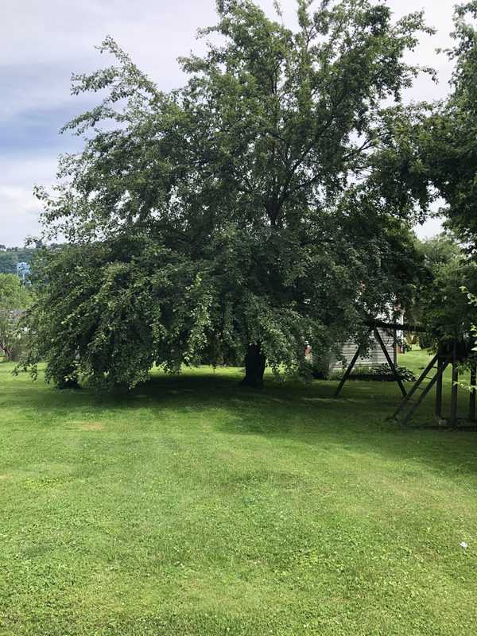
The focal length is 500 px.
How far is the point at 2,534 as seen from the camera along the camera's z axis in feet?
13.4

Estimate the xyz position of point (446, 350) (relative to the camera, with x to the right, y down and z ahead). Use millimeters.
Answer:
(3743, 580, 9062)

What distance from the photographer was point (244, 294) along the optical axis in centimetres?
1061

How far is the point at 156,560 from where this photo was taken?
3729 mm

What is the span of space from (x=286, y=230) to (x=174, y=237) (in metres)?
2.98

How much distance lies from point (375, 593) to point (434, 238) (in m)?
35.8

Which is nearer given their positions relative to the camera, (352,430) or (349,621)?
(349,621)

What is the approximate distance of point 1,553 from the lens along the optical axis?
12.4ft

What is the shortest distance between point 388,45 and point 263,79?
2830 millimetres

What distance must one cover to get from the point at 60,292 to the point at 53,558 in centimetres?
823

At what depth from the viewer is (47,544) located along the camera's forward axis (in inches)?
154

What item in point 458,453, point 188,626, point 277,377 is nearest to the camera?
point 188,626

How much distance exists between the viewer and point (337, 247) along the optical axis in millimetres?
11219

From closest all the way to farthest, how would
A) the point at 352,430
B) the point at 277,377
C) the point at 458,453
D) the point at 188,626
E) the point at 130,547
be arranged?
the point at 188,626, the point at 130,547, the point at 458,453, the point at 352,430, the point at 277,377

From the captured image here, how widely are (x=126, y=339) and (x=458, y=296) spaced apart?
6289 millimetres

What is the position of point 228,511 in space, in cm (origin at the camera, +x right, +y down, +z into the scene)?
(-9, 179, 464)

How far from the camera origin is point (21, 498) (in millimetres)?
4863

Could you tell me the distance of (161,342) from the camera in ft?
33.8

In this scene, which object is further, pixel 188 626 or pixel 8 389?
pixel 8 389

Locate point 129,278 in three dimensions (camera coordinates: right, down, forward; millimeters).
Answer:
(-2328, -844, 10797)

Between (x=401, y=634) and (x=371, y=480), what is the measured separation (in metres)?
2.74

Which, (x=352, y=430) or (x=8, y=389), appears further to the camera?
(x=8, y=389)

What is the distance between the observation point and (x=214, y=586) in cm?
341
